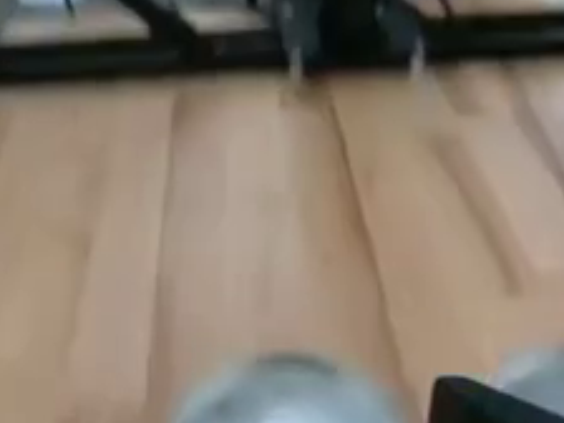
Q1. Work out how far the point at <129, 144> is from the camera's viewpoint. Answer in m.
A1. 0.665m

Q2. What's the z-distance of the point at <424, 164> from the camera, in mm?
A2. 636mm

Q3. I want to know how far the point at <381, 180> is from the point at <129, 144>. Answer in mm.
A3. 203mm

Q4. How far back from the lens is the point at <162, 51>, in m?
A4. 0.779m

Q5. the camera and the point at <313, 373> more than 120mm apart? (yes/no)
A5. Yes

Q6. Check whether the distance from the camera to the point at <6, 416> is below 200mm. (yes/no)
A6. No

